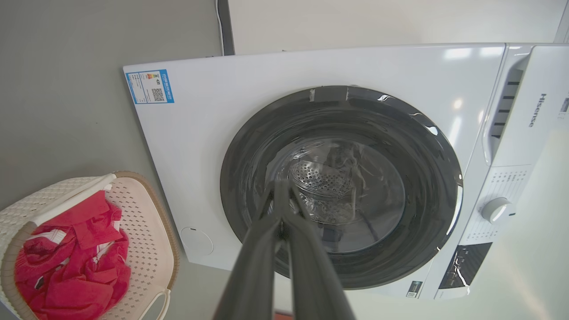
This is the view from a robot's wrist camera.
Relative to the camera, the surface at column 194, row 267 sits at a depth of 760 millimeters.
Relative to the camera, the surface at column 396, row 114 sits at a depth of 376 millimeters.
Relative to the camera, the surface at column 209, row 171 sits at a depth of 532 millimeters.
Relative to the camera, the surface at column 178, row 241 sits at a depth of 675 millimeters.
